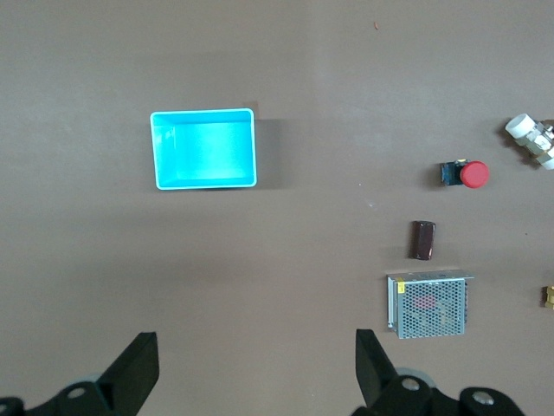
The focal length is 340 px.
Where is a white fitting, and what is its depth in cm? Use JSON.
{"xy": [520, 125], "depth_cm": 50.5}
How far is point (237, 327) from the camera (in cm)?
58.7
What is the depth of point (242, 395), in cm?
60.8
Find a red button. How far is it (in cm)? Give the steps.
Location: (473, 175)
Opposite edges: (460, 175), (488, 175)
Size in pixels = 488 - 460 = 28 px
True size ≈ 3.9 cm
Depth = focal length × true size / size in pixels = 340 × 3.9 / 28 = 47.4 cm
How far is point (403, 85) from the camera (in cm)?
52.4
